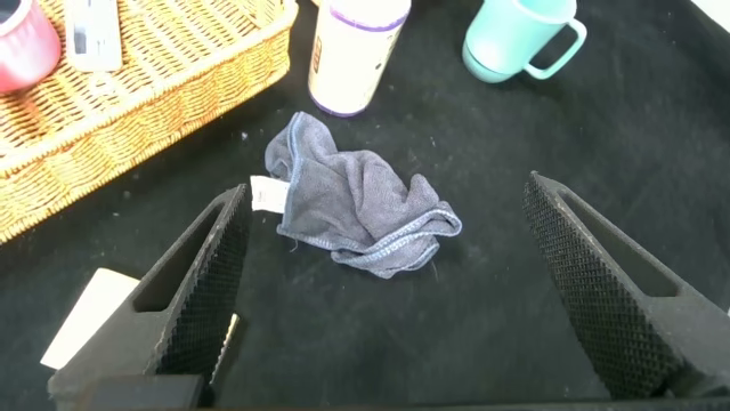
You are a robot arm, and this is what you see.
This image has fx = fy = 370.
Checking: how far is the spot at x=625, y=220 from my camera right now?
38.2 cm
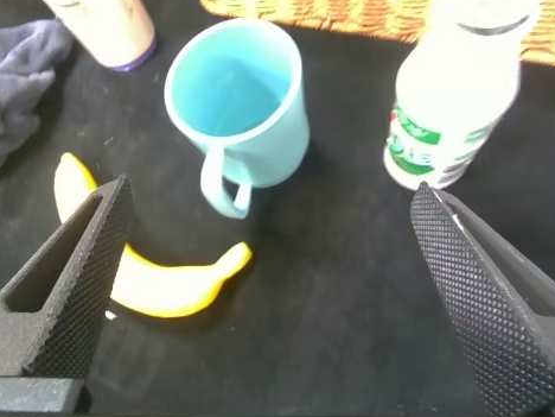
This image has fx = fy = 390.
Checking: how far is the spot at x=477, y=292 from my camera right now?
9.4 cm
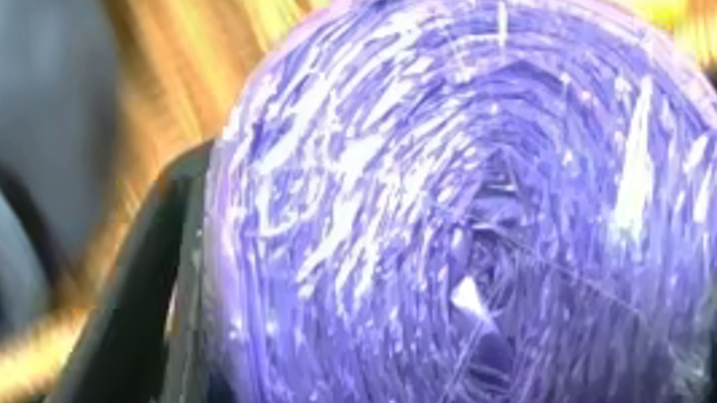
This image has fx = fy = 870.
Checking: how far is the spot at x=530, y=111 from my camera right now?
7.9 cm
